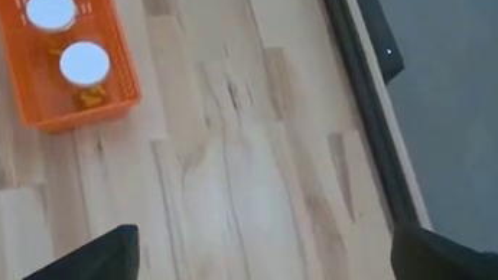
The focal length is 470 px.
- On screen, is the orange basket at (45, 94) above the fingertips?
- Yes.
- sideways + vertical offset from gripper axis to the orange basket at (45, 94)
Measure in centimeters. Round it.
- The in-plane displacement from the gripper axis to the orange basket at (45, 94) amounts to 20 centimeters to the left and 5 centimeters down.
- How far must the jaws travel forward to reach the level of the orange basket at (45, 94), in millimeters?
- Approx. 389 millimeters.
